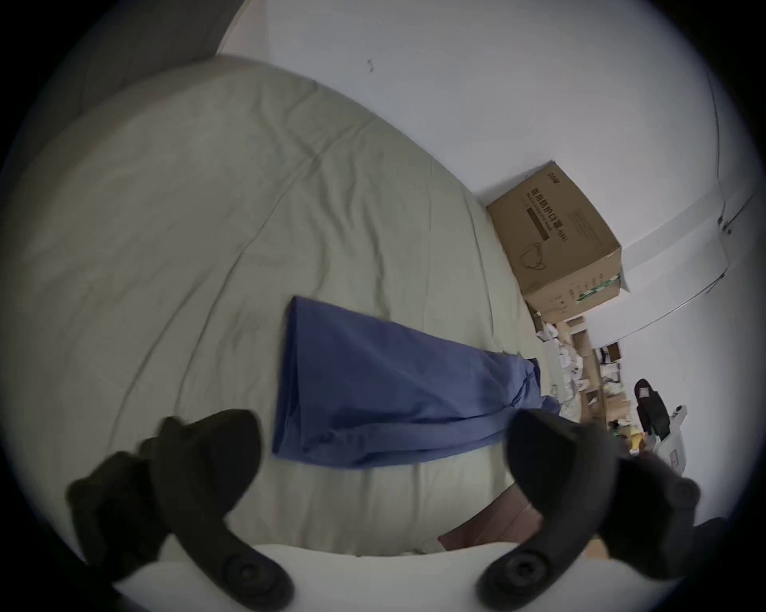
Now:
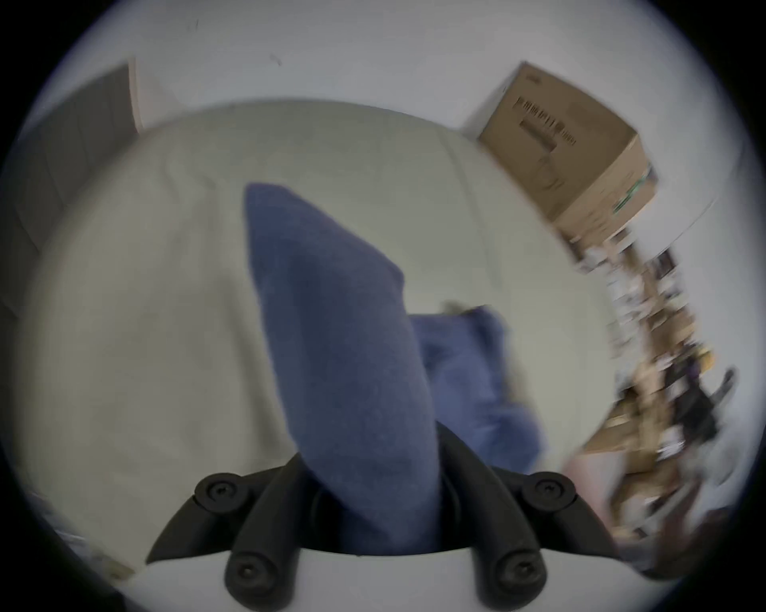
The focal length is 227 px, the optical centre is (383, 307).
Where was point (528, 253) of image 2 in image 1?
[506, 313]
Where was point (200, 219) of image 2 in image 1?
[306, 182]
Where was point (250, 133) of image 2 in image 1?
[338, 125]
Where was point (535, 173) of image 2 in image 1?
[524, 252]
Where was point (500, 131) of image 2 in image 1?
[507, 208]
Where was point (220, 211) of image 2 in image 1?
[323, 185]
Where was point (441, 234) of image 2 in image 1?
[462, 280]
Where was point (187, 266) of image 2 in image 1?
[295, 218]
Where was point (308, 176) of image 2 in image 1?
[386, 193]
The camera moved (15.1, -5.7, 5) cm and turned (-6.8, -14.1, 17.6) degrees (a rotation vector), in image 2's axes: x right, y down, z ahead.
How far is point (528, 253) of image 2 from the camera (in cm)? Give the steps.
In image 1: (506, 313)
Lens distortion: too large to triangulate
Depth ≈ 48.0 cm
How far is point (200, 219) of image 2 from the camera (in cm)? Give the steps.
In image 1: (306, 182)
Lens distortion: too large to triangulate
Depth ≈ 22.3 cm
